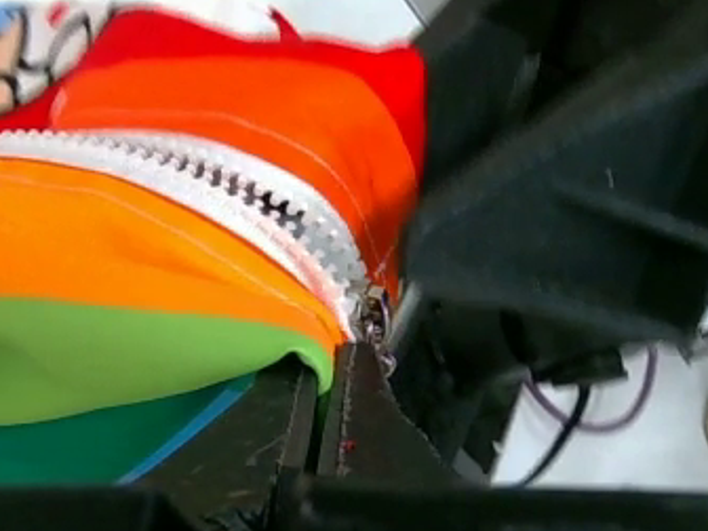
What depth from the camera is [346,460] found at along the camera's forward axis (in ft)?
0.292

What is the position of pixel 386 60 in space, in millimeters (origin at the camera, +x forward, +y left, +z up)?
(174, -7, 43)

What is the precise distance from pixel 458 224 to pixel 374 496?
0.360 feet

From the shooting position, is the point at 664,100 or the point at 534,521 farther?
the point at 664,100

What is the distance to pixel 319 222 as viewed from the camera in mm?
150

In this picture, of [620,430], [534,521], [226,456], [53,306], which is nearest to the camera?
[534,521]

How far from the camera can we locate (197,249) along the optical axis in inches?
5.30

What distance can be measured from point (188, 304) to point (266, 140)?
1.57 inches

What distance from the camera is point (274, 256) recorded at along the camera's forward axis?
139mm

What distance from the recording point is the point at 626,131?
0.162m

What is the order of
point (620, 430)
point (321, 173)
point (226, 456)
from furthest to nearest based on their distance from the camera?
point (620, 430) → point (321, 173) → point (226, 456)

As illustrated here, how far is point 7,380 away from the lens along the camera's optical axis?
0.477ft

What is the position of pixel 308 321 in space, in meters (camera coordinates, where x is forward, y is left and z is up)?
(0.133, 0.007, -0.009)

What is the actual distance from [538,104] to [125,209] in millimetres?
116

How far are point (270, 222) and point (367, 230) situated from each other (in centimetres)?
2.5

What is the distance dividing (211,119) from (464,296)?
0.192ft

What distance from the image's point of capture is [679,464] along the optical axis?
726mm

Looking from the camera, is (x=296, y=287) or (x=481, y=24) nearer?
(x=296, y=287)

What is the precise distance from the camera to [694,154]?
0.182 metres

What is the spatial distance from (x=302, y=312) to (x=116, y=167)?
0.042m

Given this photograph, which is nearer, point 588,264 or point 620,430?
point 588,264

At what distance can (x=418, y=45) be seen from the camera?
0.187 m

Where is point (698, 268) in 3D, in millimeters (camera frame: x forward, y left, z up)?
(182, -76, -1)
